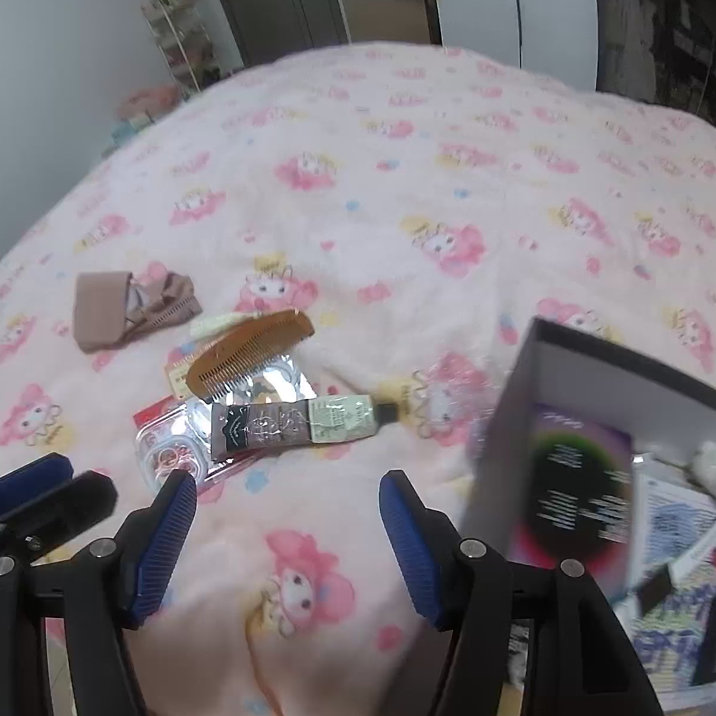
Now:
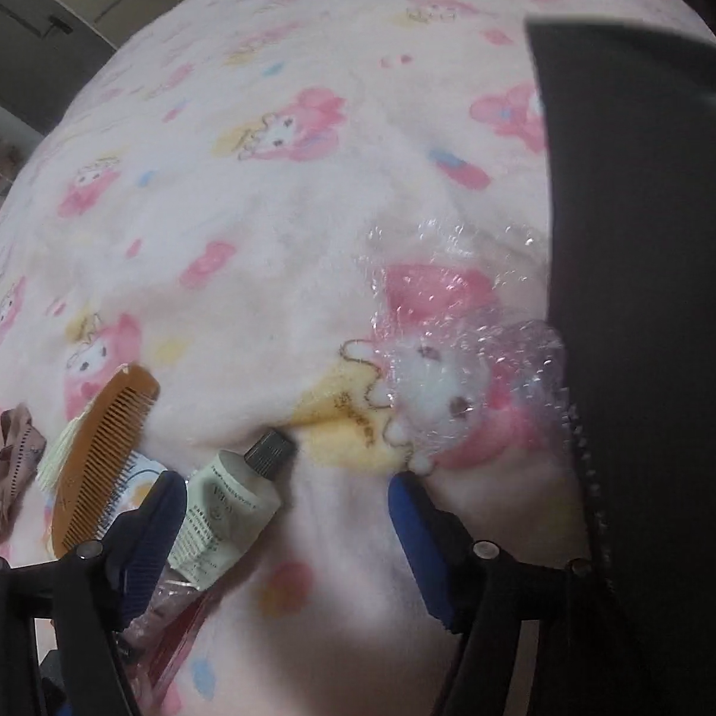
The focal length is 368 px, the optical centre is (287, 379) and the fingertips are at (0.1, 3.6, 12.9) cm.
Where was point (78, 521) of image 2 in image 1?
[223, 369]
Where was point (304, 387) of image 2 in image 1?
[389, 378]
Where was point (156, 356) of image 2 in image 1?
[319, 316]
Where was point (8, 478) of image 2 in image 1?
[157, 314]
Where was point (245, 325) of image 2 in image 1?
[377, 334]
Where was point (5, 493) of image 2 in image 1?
[146, 322]
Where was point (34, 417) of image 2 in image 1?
[197, 291]
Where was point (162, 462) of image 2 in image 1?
[299, 368]
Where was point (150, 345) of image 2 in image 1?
[318, 308]
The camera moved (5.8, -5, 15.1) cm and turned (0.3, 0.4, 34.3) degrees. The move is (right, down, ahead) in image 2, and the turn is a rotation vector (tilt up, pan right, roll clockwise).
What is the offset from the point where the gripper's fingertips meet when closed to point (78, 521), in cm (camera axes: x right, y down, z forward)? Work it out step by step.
In image 1: (223, 369)
Lens distortion: too large to triangulate
Depth ≈ 16.7 cm
Right of the camera ≈ -11.5 cm
Down from the camera ≈ 7.8 cm
From the fingertips = (right, down, depth) − fingertips = (-11.5, 7.8, 16.7) − (0.1, 3.6, 12.9) = (-11.6, 4.2, 3.8) cm
Is that point where the fingertips would close? no
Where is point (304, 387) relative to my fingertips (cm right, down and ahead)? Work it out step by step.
In image 1: (389, 378)
Lens distortion: small
Corrected for the turn = (389, 378) rotated by (-0.3, -0.4, -34.3) degrees = (369, 323)
Shift in x = 369 − 304 = 65 px
Pixels from centre = 369 − 287 = 82 px
Depth = (focal length × move right − pixels from centre × move ahead) / shift = (368 × 5.8 − 82 × 15.1) / 65 = (2134.4 − 1238.2) / 65 = 896.2 / 65 = 13.8 cm
Right of the camera = (x − centre x) × depth / focal length = (304 − 287) × 13.8 / 368 = 0.6 cm
Down from the camera = (y − centre y) × depth / focal length = (387 − 379) × 13.8 / 368 = 0.3 cm
From the fingertips = (right, down, depth) − fingertips = (0.6, 0.3, 13.8) − (0.1, 3.6, 12.9) = (0.5, -3.3, 0.9) cm
Is that point where the fingertips would close? no
